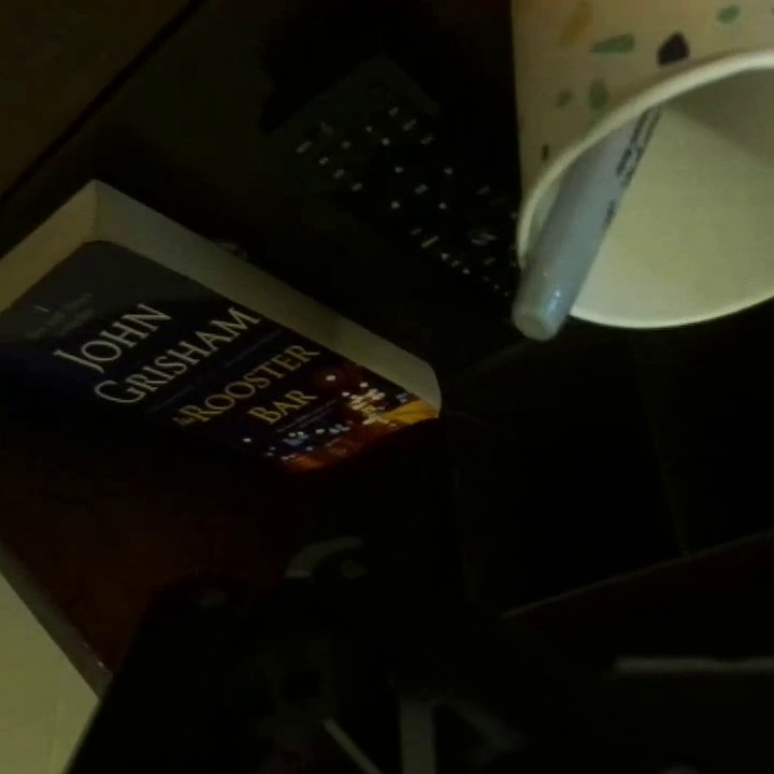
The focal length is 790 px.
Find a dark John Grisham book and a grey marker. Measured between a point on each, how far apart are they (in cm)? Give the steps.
Dark John Grisham book: pixel (169, 366), depth ≈ 34.7 cm
Grey marker: pixel (586, 226), depth ≈ 18.0 cm
Offset in the image plane ≈ 16.6 cm
Depth offset = 34.7 - 18.0 = 16.7 cm
Distance = √(offset in the image plane² + depth offset²) = √(16.6² + 16.7²) = 23.5 cm
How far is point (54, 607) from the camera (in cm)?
37.3
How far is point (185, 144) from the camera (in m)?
0.283
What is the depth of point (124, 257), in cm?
28.7
